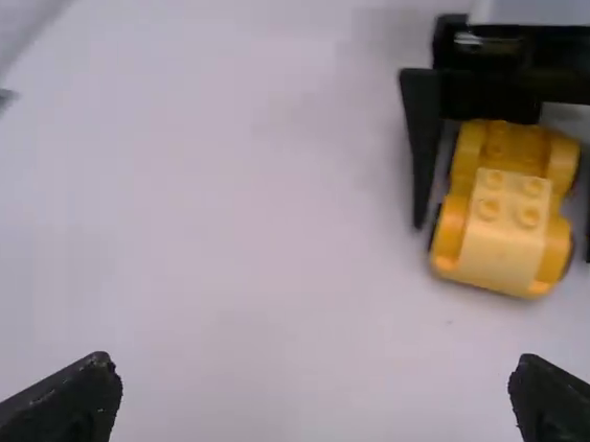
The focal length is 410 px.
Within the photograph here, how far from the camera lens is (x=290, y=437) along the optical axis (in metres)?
0.18

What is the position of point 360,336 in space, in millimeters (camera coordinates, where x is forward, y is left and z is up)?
(199, -32, -57)

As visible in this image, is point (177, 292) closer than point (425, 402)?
No

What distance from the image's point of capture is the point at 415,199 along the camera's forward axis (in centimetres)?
20.7

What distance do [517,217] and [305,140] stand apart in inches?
5.46

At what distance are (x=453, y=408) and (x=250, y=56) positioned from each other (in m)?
0.27

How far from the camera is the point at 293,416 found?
18.7 cm

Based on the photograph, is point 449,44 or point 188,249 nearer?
point 449,44

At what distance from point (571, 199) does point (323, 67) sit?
182mm

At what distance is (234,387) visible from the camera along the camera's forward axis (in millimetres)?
199

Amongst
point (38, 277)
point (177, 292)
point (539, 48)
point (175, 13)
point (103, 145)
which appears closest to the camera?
point (539, 48)

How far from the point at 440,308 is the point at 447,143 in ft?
0.34

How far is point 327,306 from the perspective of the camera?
0.21m

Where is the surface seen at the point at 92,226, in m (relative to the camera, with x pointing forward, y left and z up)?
(0.265, 0.129, -0.003)

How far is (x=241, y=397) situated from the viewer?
196mm

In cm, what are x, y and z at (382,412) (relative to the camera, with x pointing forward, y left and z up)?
(18.1, -3.9, -8.6)

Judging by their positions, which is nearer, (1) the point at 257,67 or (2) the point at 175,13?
(1) the point at 257,67

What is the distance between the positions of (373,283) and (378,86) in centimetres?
14.2

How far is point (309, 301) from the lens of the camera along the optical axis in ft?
0.70

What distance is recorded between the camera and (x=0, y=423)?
6.3 cm

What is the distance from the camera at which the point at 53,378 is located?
0.08 m

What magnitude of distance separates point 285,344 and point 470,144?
0.454 ft

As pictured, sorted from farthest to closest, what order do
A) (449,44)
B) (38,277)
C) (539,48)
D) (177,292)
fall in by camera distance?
1. (38,277)
2. (177,292)
3. (449,44)
4. (539,48)
